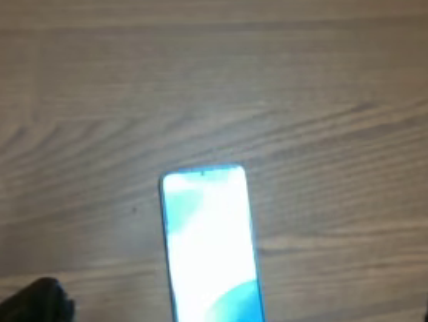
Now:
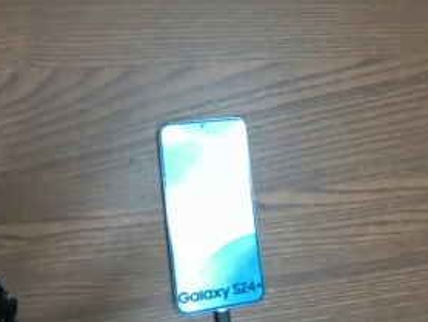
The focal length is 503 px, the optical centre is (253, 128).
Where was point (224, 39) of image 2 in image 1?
[222, 89]
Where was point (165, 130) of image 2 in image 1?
[167, 179]
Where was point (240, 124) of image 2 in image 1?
[240, 171]
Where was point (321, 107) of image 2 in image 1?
[317, 152]
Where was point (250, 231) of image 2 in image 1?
[251, 278]
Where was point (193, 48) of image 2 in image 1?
[192, 99]
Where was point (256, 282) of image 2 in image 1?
out of view
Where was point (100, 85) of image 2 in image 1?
[104, 137]
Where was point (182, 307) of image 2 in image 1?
out of view
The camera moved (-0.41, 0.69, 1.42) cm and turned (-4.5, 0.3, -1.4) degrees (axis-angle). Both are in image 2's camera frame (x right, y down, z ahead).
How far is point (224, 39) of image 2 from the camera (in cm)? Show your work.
Match in image 1: (222, 89)
Lens distortion: small
With the camera's turn undone = (222, 89) rotated by (4.5, -0.3, 1.4) degrees = (221, 48)
Shift in y = 48 - 39 = 9 px, too small to triangulate
Depth ≈ 46.0 cm
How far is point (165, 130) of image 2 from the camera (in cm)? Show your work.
Match in image 1: (167, 179)
Lens distortion: small
With the camera's turn undone = (167, 179) rotated by (4.5, -0.3, 1.4) degrees = (164, 137)
Shift in y = 137 - 130 = 7 px, too small to triangulate
Depth ≈ 42.4 cm
